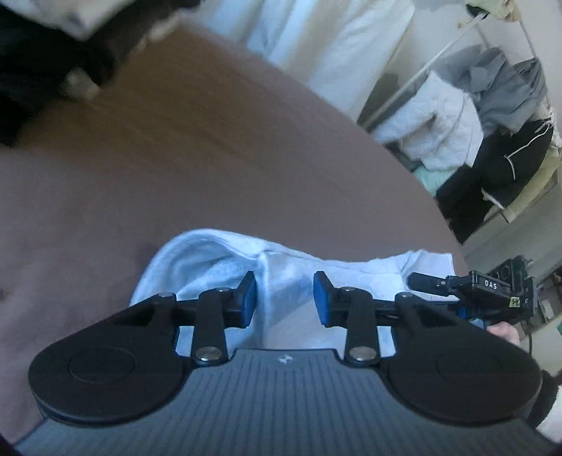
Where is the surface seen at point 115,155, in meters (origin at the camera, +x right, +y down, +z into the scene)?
(-0.126, -0.050, 0.162)

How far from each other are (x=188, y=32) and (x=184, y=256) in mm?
475

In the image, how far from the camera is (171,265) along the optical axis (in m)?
0.138

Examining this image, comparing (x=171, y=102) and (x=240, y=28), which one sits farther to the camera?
(x=240, y=28)

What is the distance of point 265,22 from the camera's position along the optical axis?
0.624 meters

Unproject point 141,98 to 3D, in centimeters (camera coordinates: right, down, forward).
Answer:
(-14.3, -12.5, 21.5)

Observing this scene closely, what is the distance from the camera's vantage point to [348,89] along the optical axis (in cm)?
80.0

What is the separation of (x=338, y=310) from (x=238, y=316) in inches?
1.52

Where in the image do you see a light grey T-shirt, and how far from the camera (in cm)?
[218, 259], 15.4 cm

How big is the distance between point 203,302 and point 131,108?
208 mm

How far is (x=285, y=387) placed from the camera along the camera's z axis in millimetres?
50

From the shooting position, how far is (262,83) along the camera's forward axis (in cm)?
42.3

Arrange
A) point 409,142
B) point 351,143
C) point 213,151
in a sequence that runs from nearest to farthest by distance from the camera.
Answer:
point 213,151 < point 351,143 < point 409,142

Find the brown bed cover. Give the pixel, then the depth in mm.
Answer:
[175, 150], 208 mm

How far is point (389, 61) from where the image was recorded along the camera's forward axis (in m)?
0.748

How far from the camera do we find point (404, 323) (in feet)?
0.251

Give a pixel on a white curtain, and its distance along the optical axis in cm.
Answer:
(316, 42), 66.6 cm

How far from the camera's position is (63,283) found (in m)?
0.096

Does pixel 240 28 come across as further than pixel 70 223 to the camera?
Yes

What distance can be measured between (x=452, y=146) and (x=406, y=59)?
473 millimetres
